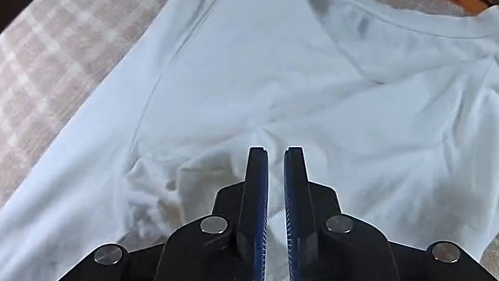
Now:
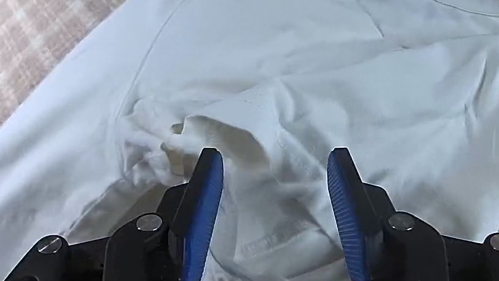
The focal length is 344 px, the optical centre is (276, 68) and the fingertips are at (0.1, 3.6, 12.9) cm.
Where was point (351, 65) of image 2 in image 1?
[329, 107]
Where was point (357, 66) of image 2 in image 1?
[335, 107]
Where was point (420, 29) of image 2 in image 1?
[400, 63]
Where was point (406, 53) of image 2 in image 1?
[383, 89]
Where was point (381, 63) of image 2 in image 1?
[358, 102]
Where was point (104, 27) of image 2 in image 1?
[103, 89]
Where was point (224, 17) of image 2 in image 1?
[211, 72]
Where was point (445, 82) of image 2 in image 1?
[423, 113]
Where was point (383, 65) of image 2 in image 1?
[361, 103]
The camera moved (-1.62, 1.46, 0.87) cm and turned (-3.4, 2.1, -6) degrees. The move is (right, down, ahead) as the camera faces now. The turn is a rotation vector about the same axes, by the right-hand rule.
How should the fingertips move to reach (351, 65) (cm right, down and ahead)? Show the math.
Same point in image 1: (329, 107)
Lens distortion: small
Corrected for the turn = (329, 107) rotated by (3.4, -2.1, 6) degrees = (313, 91)
Disparity in x = 313 - 351 = -38 px
Pixels from centre = 313 - 276 = 37 px
Depth = (focal length * move right - pixels from centre * move ahead) / disparity = (344 * (-1.62) - 37 * 0.87) / (-38) = (-557.28 - 32.19) / (-38) = -589.47 / (-38) = 15.5 cm
Right of the camera = (x - centre x) * depth / focal length = (351 - 276) * 15.5 / 344 = 3.4 cm
Down from the camera = (y - centre y) * depth / focal length = (65 - 68) * 15.5 / 344 = -0.1 cm
Offset = (right, down, depth) - fingertips = (3.4, -0.1, 15.5) - (0.1, 3.6, 12.9) = (3.3, -3.7, 2.6) cm
Would closing now pinch that exact spot? no
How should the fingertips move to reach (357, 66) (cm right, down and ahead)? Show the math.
Same point in image 1: (335, 107)
Lens distortion: small
Corrected for the turn = (335, 107) rotated by (3.4, -2.1, 6) degrees = (319, 92)
Disparity in x = 319 - 357 = -38 px
Pixels from centre = 319 - 276 = 43 px
Depth = (focal length * move right - pixels from centre * move ahead) / disparity = (344 * (-1.62) - 43 * 0.87) / (-38) = (-557.28 - 37.41) / (-38) = -594.69 / (-38) = 15.6 cm
Right of the camera = (x - centre x) * depth / focal length = (357 - 276) * 15.6 / 344 = 3.7 cm
Down from the camera = (y - centre y) * depth / focal length = (66 - 68) * 15.6 / 344 = -0.1 cm
Offset = (right, down, depth) - fingertips = (3.7, -0.1, 15.6) - (0.1, 3.6, 12.9) = (3.6, -3.7, 2.7) cm
Would closing now pinch that exact spot? no
